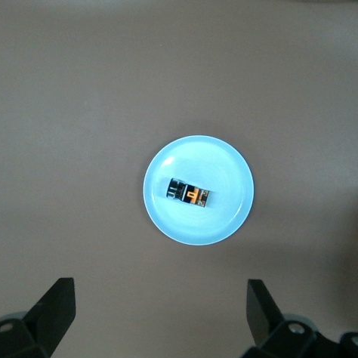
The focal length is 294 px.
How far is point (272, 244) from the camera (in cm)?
51.0
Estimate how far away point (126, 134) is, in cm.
51.1
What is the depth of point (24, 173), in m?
0.521
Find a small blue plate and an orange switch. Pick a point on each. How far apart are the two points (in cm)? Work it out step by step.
Small blue plate: at (199, 226), depth: about 51.0 cm
Orange switch: at (190, 194), depth: about 47.4 cm
Gap across the image: about 5.9 cm
Depth gap = 51.0 - 47.4 = 3.6 cm
Total distance = sqrt(gap across the image^2 + depth gap^2) = sqrt(5.9^2 + 3.6^2) = 6.9 cm
